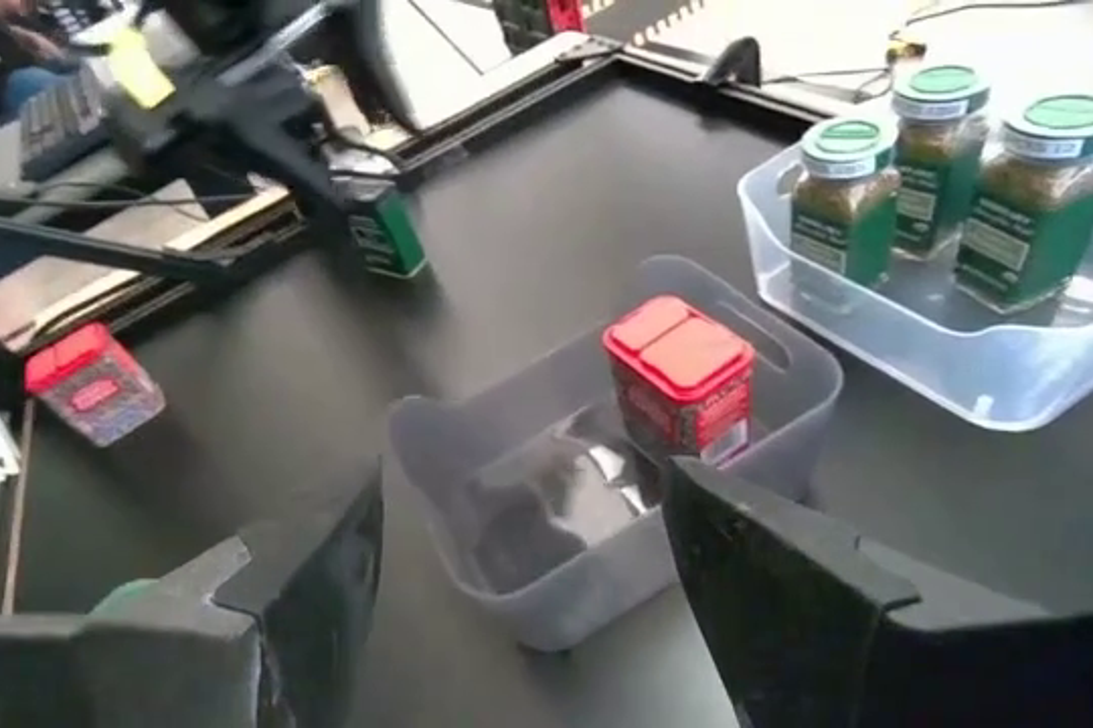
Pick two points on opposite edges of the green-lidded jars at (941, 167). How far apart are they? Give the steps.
Real size ≈ 11.1 cm
Opposite edges: (941, 63), (941, 251)
Size in pixels = 251 - 63 = 188 px
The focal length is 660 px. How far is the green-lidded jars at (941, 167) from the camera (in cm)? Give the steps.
Distance from the camera = focal length · real size / size in pixels = 660 · 11.1 / 188 = 39.0 cm
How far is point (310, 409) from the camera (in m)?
0.529
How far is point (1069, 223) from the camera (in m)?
0.331
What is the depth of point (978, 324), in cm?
38.0
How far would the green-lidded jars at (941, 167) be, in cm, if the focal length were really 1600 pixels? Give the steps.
Distance from the camera = focal length · real size / size in pixels = 1600 · 11.1 / 188 = 94.5 cm
